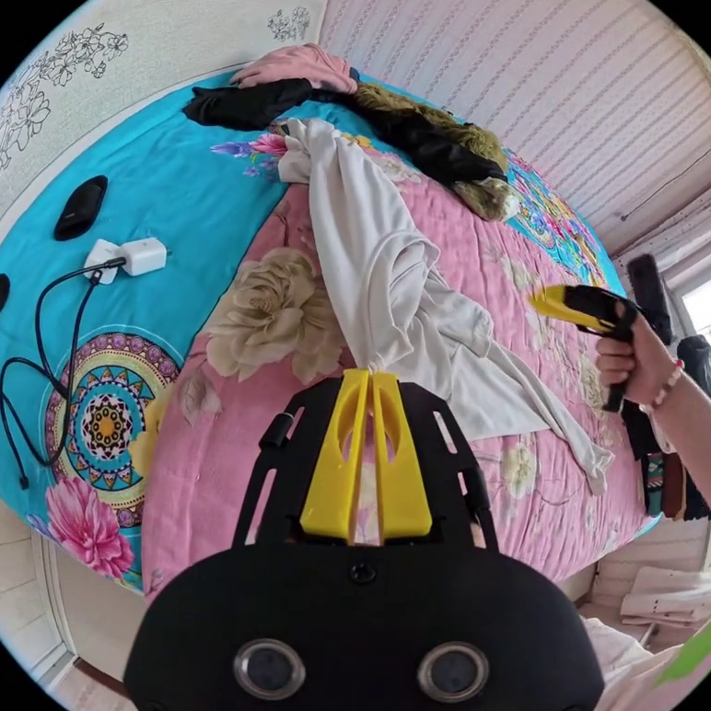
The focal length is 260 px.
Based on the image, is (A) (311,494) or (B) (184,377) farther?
(B) (184,377)

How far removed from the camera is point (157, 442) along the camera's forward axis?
188mm

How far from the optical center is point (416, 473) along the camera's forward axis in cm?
7.1

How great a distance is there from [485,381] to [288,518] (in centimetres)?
34.3

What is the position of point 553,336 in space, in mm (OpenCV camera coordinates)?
(448, -49, 481)

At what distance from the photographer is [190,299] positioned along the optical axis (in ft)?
0.854

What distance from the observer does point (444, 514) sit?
5.9 cm

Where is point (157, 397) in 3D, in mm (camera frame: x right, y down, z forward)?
(-192, 38, 208)

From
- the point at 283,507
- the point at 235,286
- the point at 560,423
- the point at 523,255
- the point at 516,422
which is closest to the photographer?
the point at 283,507

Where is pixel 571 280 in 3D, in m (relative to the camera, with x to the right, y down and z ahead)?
(0.741, -0.272, 0.684)

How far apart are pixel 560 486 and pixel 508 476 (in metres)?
0.158

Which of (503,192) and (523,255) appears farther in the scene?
(523,255)

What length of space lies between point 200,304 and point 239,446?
163 millimetres

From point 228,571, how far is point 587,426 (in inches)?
26.93

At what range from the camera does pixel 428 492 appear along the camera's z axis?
0.065 m

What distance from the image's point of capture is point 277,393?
0.789 feet

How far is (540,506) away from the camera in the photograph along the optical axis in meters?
0.300

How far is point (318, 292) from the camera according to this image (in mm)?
317

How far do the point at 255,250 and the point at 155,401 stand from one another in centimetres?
21.8

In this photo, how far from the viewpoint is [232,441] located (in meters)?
0.209

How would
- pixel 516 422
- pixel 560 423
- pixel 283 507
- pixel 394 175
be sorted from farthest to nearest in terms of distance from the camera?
pixel 394 175 → pixel 560 423 → pixel 516 422 → pixel 283 507

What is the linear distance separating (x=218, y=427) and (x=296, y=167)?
1.345ft

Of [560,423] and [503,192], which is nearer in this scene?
[560,423]
